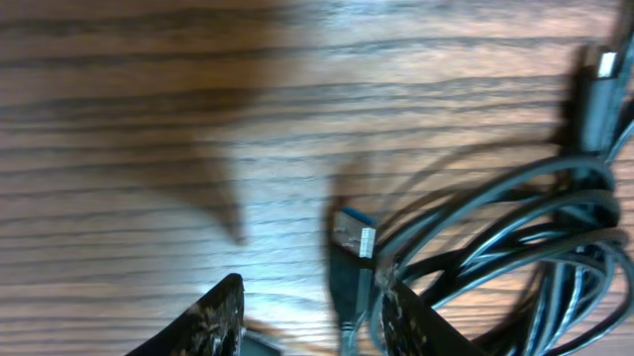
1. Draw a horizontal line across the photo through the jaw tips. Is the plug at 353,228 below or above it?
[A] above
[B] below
A
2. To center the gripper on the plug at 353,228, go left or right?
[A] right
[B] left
A
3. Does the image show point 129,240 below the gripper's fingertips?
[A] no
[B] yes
A
